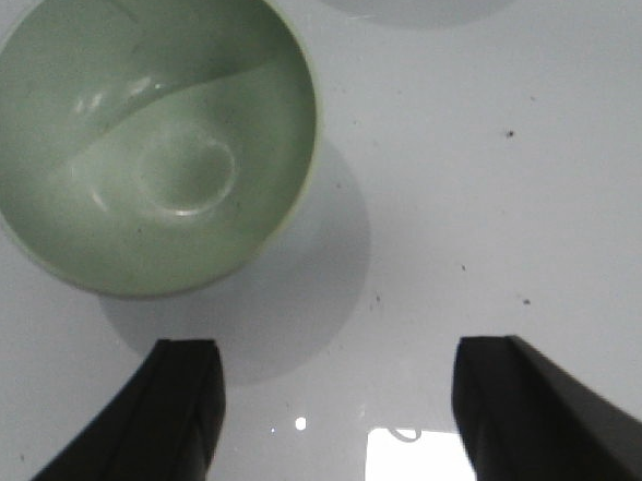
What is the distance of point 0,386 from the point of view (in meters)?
0.253

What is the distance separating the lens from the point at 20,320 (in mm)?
257

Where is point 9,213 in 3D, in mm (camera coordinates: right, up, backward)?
(-122, 11, -214)

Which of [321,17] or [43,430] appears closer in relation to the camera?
[43,430]

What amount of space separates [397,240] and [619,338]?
0.114 meters

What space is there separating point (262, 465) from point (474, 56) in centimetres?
22.6

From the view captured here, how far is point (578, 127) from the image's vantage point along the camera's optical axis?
27.1 centimetres

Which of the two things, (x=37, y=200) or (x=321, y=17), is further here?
(x=321, y=17)

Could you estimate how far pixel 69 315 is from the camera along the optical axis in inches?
10.14

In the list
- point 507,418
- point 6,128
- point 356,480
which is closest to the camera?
point 507,418

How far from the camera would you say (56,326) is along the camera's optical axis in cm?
25.7

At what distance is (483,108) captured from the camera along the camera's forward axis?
27.2 centimetres

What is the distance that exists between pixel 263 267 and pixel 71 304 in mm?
92

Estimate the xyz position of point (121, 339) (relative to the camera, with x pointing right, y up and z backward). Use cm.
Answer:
(-9.4, -4.7, -25.6)

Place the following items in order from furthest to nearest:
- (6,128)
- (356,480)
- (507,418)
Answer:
(356,480)
(6,128)
(507,418)

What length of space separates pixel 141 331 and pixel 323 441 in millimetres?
100

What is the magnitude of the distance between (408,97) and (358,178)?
0.162 ft

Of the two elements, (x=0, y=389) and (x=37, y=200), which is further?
(x=0, y=389)

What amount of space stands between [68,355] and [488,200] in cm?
21.4

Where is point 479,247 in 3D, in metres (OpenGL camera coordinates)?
(0.078, -0.003, -0.263)

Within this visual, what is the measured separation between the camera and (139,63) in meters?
0.263

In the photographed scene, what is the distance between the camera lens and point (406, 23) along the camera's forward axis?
0.278 metres

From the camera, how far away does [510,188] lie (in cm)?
26.7
